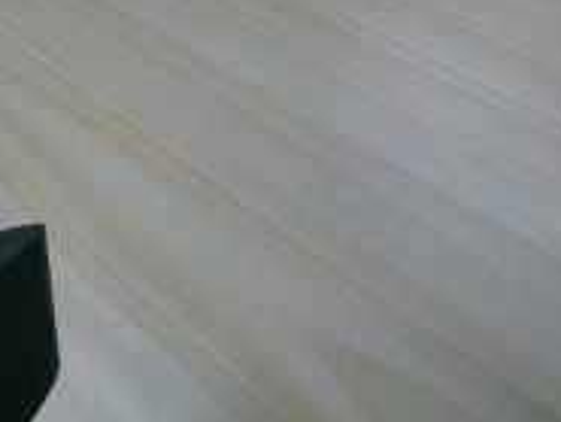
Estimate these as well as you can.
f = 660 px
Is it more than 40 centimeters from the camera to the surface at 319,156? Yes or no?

No.

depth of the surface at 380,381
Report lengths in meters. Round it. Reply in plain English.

The estimated depth of the surface at 380,381 from the camera is 0.13 meters.

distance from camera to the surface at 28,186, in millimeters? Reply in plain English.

The camera is separated from the surface at 28,186 by 172 millimeters.

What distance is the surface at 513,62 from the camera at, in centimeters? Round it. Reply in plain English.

Seen from the camera, the surface at 513,62 lies at a depth of 16 centimeters.

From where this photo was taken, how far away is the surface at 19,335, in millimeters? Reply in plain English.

The surface at 19,335 sits 80 millimeters from the camera.

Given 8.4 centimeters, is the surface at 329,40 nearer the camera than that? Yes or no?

No.

